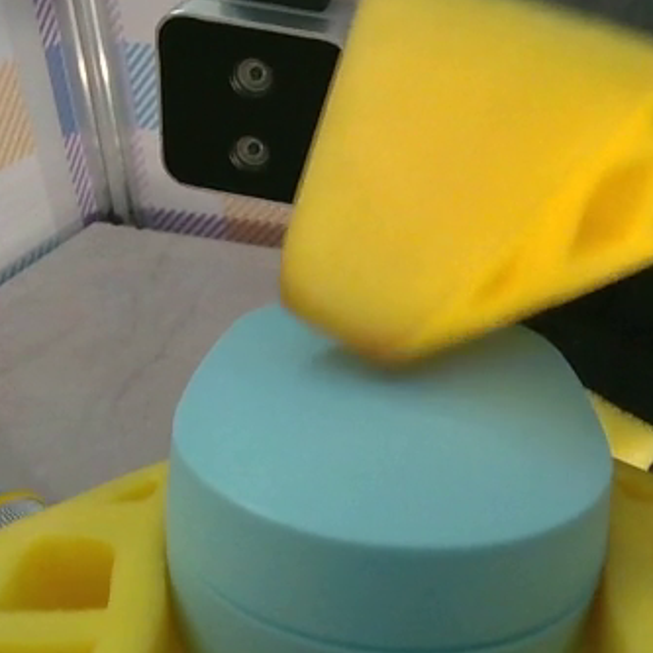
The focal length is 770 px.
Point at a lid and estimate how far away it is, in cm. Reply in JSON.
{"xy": [418, 506], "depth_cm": 5.4}
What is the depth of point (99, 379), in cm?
52.8
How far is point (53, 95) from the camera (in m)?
0.736
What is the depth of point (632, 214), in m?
0.074
